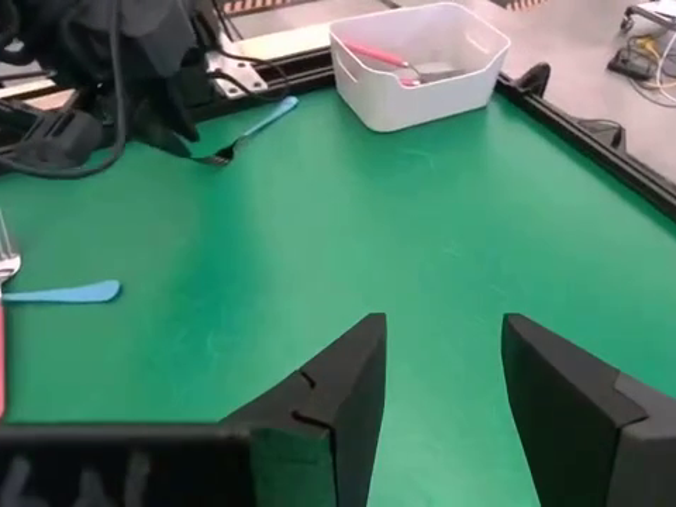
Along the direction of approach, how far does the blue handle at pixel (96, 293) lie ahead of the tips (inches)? 9.6 inches
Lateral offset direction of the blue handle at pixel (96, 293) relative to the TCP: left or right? Left
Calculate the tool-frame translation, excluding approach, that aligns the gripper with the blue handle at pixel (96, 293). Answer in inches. Left 10.4 inches, down 4.1 inches
